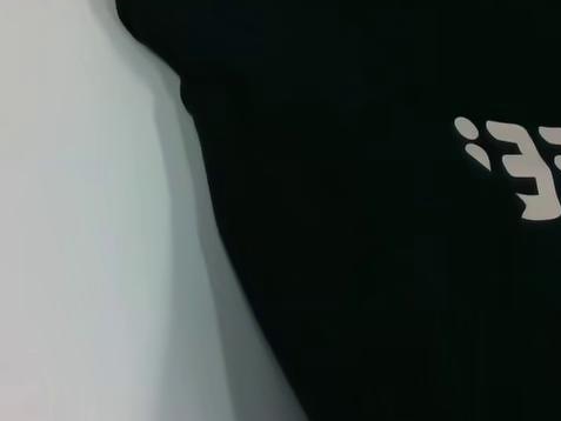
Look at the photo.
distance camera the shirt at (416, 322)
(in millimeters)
259
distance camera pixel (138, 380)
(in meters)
0.209
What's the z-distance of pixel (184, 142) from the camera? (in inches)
10.3
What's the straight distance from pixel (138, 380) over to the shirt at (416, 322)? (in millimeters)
104
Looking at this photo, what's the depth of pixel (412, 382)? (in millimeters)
246
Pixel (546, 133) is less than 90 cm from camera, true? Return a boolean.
True
